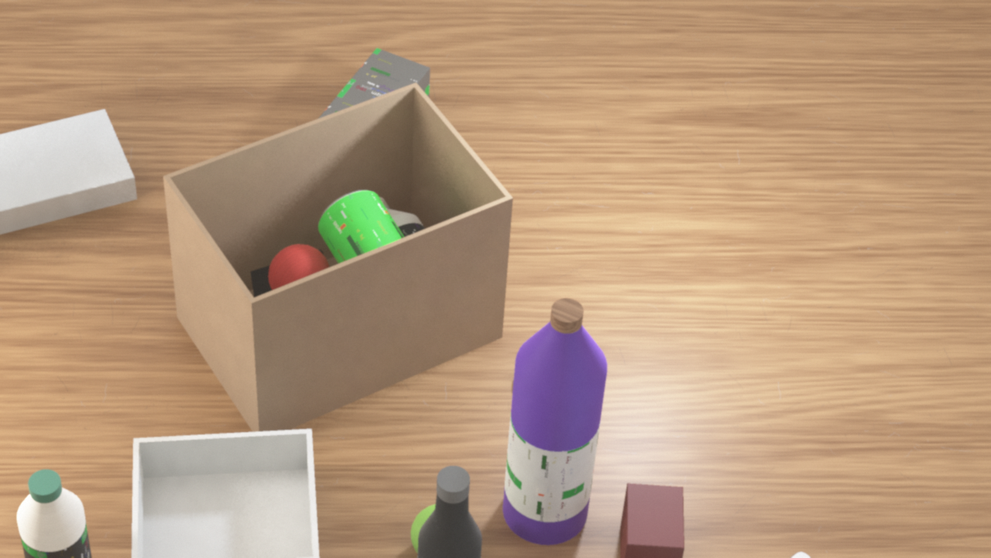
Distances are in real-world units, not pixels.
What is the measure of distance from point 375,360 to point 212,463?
0.667 ft

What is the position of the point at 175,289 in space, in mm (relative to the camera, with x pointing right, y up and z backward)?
(-349, -11, -2247)

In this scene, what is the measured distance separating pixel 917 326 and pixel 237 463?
0.780 meters

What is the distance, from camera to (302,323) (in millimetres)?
2076

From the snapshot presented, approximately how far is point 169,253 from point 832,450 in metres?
0.775

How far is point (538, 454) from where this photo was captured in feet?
6.551

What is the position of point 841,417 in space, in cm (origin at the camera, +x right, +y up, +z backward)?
(37.4, -15.0, -223.4)

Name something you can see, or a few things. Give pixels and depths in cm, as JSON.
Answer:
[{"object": "box", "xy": [653, 521], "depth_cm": 203.4}]

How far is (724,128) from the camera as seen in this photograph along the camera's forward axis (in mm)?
2534

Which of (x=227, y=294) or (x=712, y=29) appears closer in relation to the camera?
(x=227, y=294)

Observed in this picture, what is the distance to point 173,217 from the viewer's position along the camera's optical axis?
2145 millimetres

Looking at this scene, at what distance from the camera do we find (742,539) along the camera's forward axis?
2.119 m

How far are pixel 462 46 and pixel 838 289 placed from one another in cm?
58.7

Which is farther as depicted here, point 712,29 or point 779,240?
point 712,29

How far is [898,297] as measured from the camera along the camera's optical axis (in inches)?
92.82

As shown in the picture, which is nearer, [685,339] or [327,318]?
[327,318]

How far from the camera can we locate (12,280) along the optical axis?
2.310m

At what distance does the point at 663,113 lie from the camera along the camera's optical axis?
2.546 m
